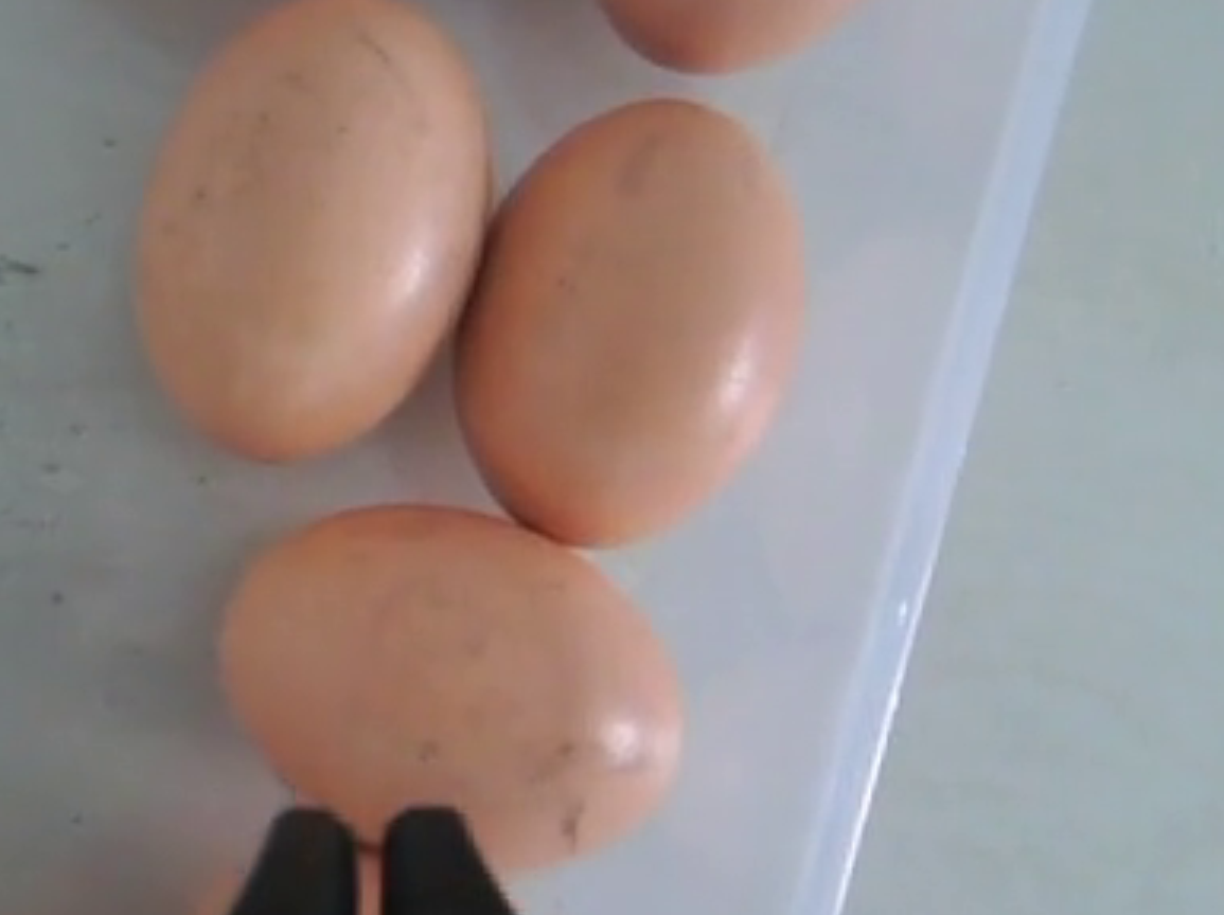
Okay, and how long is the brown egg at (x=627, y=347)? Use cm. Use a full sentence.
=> From one end to the other, the brown egg at (x=627, y=347) is roughly 5.6 centimetres.
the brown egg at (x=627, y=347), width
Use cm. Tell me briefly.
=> The brown egg at (x=627, y=347) measures 3.9 centimetres across.
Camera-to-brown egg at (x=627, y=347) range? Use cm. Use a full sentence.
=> The camera depth at the brown egg at (x=627, y=347) is 18.5 centimetres.
